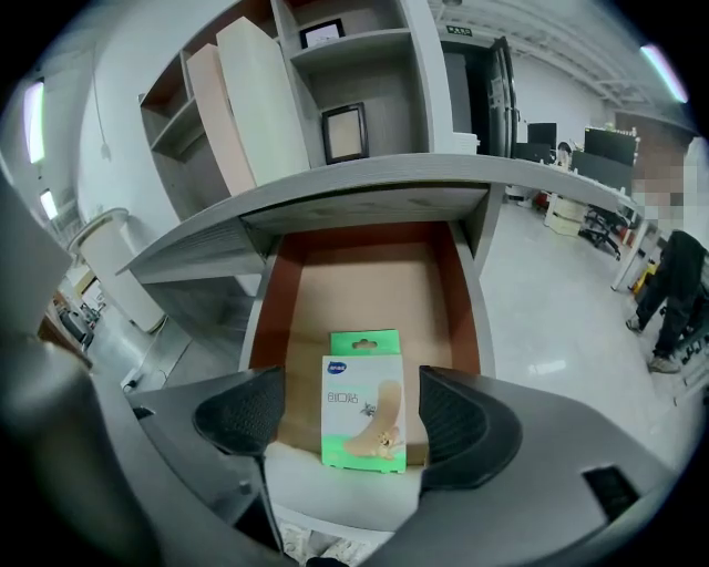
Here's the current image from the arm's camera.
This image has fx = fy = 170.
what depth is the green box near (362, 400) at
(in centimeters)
~12.6 cm

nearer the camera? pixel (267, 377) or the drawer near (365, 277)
pixel (267, 377)

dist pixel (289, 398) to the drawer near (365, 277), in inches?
~6.3 in

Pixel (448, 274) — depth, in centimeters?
~15.1 cm

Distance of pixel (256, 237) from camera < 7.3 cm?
no

